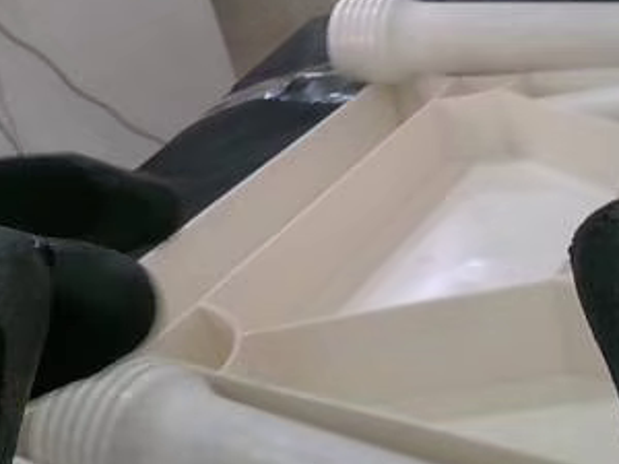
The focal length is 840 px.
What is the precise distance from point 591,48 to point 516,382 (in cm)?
17.2

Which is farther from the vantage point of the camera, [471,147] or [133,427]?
[471,147]

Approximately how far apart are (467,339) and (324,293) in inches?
2.58

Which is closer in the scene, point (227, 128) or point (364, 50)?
point (364, 50)

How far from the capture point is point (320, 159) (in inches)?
14.11

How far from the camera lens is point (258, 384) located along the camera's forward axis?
0.22 meters

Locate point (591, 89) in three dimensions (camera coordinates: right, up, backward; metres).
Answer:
(0.108, 0.055, -0.327)

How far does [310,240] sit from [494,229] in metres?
0.06

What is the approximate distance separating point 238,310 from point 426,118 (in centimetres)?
13.1

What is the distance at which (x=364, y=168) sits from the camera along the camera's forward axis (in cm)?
33.0

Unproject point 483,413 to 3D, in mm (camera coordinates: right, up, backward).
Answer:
(42, -44, -210)

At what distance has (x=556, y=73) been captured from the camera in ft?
1.12

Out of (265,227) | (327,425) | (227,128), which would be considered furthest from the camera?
(227,128)

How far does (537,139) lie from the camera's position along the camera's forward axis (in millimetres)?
324

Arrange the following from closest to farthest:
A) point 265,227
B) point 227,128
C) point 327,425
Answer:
point 327,425, point 265,227, point 227,128

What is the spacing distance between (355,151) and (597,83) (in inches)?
4.01

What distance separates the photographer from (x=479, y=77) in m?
0.36

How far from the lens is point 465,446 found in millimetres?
181

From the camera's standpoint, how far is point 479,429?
205 millimetres

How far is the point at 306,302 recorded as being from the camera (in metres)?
0.28

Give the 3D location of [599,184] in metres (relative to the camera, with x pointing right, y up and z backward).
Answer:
(0.101, 0.017, -0.299)

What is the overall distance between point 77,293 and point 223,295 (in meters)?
0.16

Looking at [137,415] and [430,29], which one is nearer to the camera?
[137,415]
